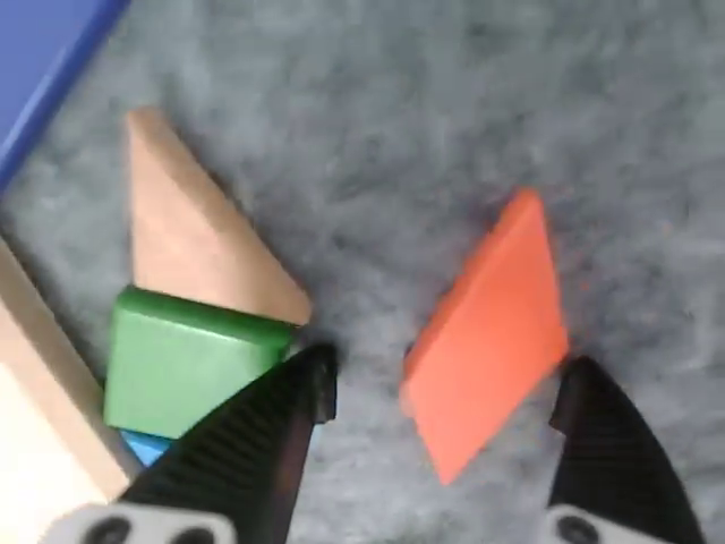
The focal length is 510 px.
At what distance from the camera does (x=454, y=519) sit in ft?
0.482

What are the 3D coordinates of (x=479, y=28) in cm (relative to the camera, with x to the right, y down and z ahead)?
(2.0, -3.8, 8.3)

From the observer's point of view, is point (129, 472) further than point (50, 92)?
Yes

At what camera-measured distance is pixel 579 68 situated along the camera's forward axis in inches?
3.35

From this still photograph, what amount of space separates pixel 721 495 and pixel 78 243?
17.2 centimetres

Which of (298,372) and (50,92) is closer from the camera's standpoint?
(50,92)

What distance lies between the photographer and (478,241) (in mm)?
103

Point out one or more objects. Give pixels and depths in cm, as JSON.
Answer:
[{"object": "orange parallelogram", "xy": [487, 333], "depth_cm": 11.0}, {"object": "plain wooden triangle", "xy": [194, 232], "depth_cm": 10.2}]

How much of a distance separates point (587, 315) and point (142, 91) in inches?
3.84

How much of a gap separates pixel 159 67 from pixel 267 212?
31 millimetres

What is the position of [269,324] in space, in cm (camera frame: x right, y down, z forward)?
(-2.0, 1.3, 11.4)

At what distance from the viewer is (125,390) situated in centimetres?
12.1

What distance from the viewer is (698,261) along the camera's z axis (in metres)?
0.102

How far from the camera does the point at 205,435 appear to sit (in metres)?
0.092

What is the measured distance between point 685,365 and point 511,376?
3.9 cm

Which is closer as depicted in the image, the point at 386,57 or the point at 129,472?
the point at 386,57

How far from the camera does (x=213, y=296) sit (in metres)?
0.111

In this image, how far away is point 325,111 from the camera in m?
0.091
